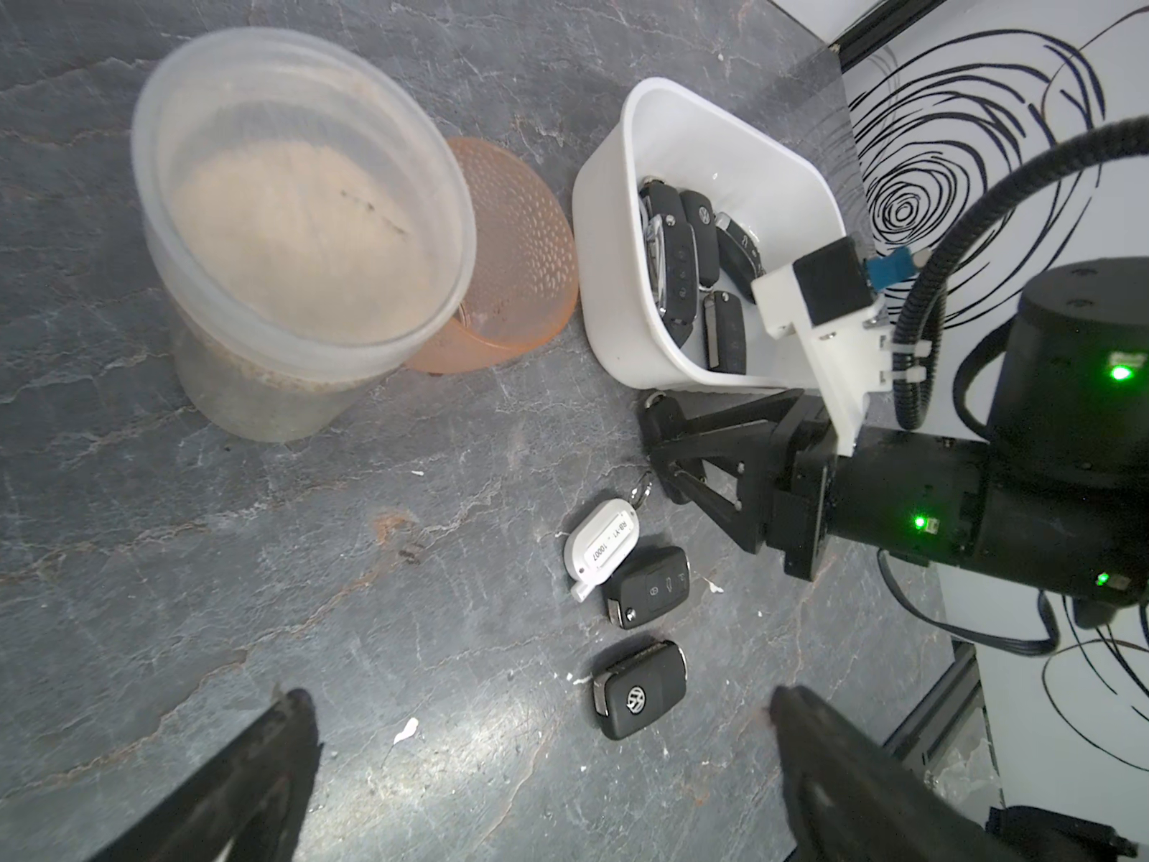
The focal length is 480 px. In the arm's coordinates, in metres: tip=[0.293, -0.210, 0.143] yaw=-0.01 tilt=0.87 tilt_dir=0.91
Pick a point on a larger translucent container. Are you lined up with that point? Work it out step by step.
Larger translucent container: pixel (307, 207)
Where the gripper would land if it went straight down: (355, 616)
Offset right in the picture ≈ -0.048 m
Offset up in the picture ≈ 0.092 m
Picture right, in the arm's axes = (cos(yaw), sin(yaw)) = (cos(-0.01), sin(-0.01)) = (1.000, -0.010)
Picture up, in the arm's axes = (-sin(yaw), cos(yaw)) = (0.010, 1.000)
Move = offset right · picture right + offset up · picture up = -0.048 · (1.000, -0.010) + 0.092 · (0.010, 1.000) = (-0.047, 0.092) m
Target = tip + move = (0.293, -0.210) + (-0.047, 0.092) = (0.246, -0.118) m
Length of the move = √((-0.047)² + 0.092²) = 0.103 m
Lined up (within 0.02 m)? 0.103 ≥ 0.02, so no
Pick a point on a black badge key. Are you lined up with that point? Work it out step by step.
Black badge key: pixel (638, 689)
Where the gripper would land if it went straight down: (355, 616)
Offset right in the picture ≈ 0.147 m
Offset up in the picture ≈ -0.048 m
Picture right, in the arm's axes = (cos(yaw), sin(yaw)) = (cos(-0.01), sin(-0.01)) = (1.000, -0.010)
Picture up, in the arm's axes = (-sin(yaw), cos(yaw)) = (0.010, 1.000)
Move = offset right · picture right + offset up · picture up = 0.147 · (1.000, -0.010) + (-0.048) · (0.010, 1.000) = (0.147, -0.049) m
Target = tip + move = (0.293, -0.210) + (0.147, -0.049) = (0.440, -0.259) m
Length of the move = √(0.147² + (-0.049)²) = 0.155 m
Lined up (within 0.02 m)? 0.155 ≥ 0.02, so no
